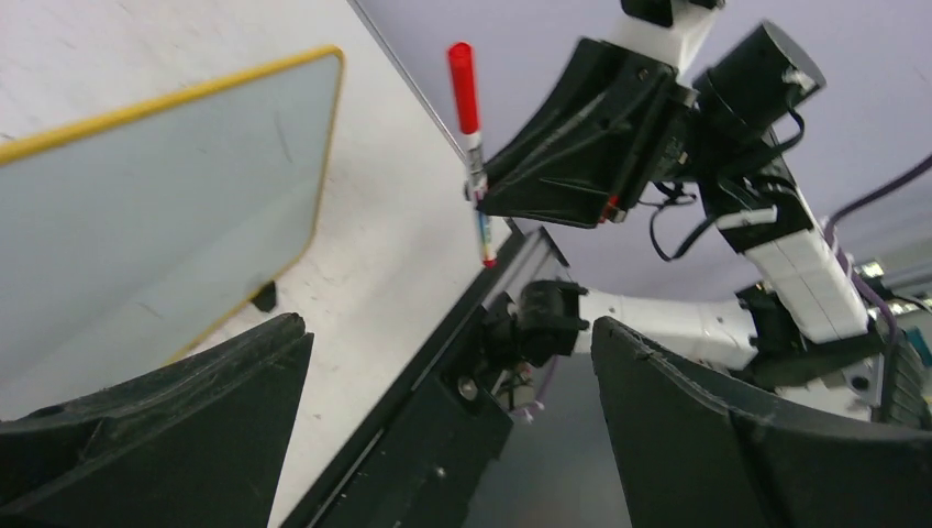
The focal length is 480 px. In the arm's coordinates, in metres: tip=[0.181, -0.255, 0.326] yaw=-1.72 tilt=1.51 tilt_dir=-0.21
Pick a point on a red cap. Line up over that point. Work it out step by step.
Red cap: pixel (461, 50)
Spot straight below the gripper: (148, 467)
Error right in the image ≈ -0.011 m (measured in the arm's xy plane; from this camera angle, the point appears right of the landing spot)
Error up in the image ≈ 0.125 m
Image right, in the arm's axes = (cos(yaw), sin(yaw)) = (cos(-1.72), sin(-1.72)) = (-0.149, -0.989)
Image up, in the arm's axes = (-sin(yaw), cos(yaw)) = (0.989, -0.149)
Move = error right × image right + error up × image up = -0.011 × (-0.149, -0.989) + 0.125 × (0.989, -0.149) = (0.125, -0.008) m
Goal = tip + move = (0.181, -0.255) + (0.125, -0.008) = (0.306, -0.263) m
Distance to move = √(0.125² + (-0.008)²) = 0.125 m
Lined up before moving (within 0.02 m)? 0.125 ≥ 0.02, so no
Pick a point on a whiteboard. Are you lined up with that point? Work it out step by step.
Whiteboard: pixel (159, 197)
Spot straight below the gripper: (148, 467)
Error right in the image ≈ -0.076 m (measured in the arm's xy plane; from this camera angle, the point appears right of the landing spot)
Error up in the image ≈ 0.104 m
Image right, in the arm's axes = (cos(yaw), sin(yaw)) = (cos(-1.72), sin(-1.72)) = (-0.149, -0.989)
Image up, in the arm's axes = (-sin(yaw), cos(yaw)) = (0.989, -0.149)
Move = error right × image right + error up × image up = -0.076 × (-0.149, -0.989) + 0.104 × (0.989, -0.149) = (0.114, 0.060) m
Goal = tip + move = (0.181, -0.255) + (0.114, 0.060) = (0.295, -0.195) m
Distance to move = √(0.114² + 0.060²) = 0.129 m
Lined up (within 0.02 m)? 0.129 ≥ 0.02, so no
